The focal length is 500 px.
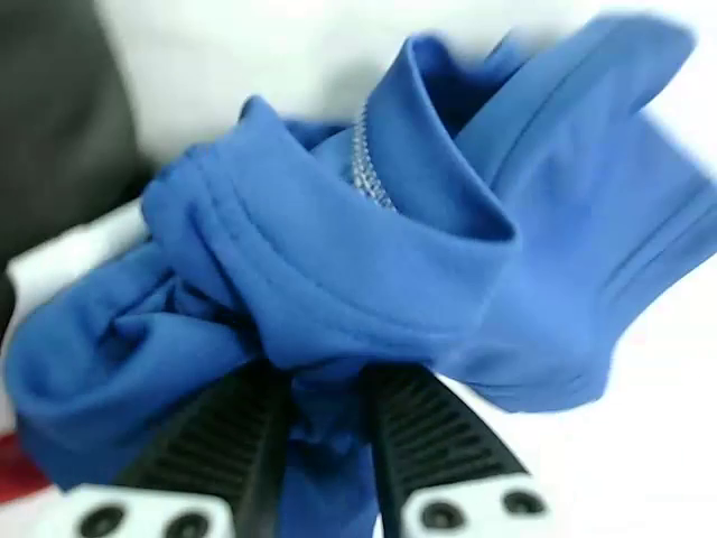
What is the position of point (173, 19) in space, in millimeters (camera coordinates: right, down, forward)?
(-49, -66, 134)

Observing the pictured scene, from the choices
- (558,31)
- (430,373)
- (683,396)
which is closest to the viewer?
(430,373)

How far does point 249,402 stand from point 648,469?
0.180 metres

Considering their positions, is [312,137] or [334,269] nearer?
[334,269]

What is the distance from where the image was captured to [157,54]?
13.8cm

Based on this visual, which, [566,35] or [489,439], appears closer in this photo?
[489,439]

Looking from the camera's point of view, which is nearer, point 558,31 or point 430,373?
point 430,373

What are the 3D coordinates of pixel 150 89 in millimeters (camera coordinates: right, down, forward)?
(-58, -50, 142)

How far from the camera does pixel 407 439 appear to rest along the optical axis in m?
0.091

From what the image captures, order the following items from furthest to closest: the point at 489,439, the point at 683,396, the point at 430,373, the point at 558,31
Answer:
the point at 683,396 > the point at 558,31 > the point at 430,373 > the point at 489,439

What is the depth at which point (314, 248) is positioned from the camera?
4.04 inches

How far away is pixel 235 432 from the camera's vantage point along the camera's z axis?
0.307ft

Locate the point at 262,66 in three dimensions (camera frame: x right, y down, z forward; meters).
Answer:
(-0.026, -0.055, 0.140)

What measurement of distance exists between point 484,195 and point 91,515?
90 mm

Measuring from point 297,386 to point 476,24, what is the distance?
104mm

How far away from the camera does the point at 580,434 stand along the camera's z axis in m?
0.196

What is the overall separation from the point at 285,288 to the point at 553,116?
0.235ft

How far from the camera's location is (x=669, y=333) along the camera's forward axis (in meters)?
0.177

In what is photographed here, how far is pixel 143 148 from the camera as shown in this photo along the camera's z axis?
149 millimetres

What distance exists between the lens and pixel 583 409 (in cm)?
19.1

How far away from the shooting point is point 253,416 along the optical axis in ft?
0.324

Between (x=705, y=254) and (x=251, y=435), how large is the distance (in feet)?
0.418

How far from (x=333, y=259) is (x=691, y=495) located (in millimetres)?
205
